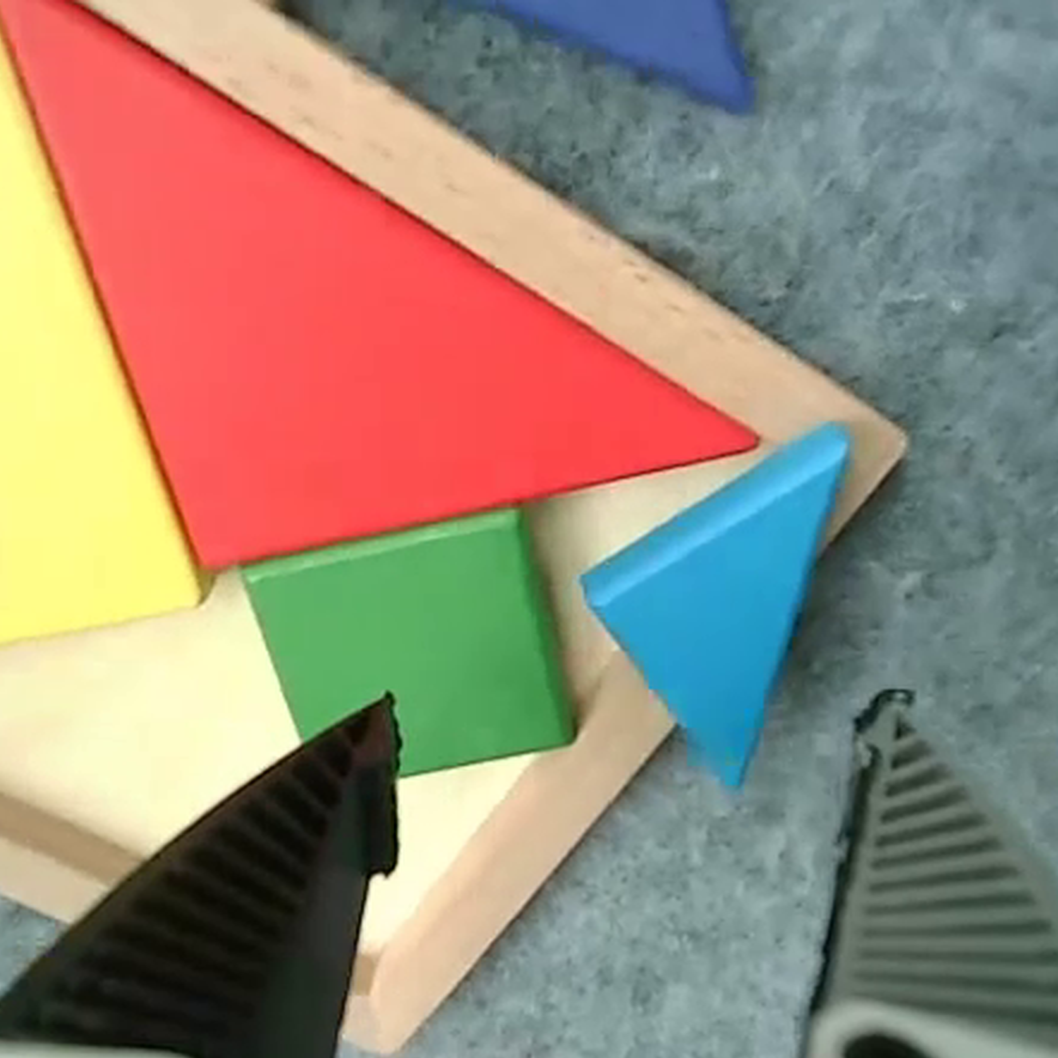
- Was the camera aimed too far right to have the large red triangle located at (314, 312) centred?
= yes
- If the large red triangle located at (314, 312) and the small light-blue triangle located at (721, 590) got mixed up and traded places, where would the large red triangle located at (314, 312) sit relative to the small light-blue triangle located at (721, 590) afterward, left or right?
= right
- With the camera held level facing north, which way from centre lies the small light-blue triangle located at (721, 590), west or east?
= east
